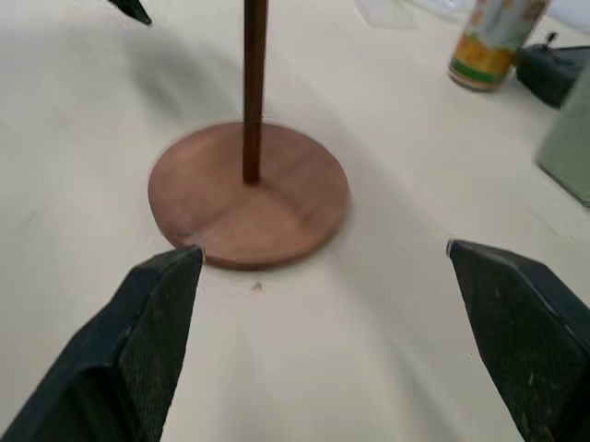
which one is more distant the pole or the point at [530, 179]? The point at [530, 179].
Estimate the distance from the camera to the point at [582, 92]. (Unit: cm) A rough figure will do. 29 cm.
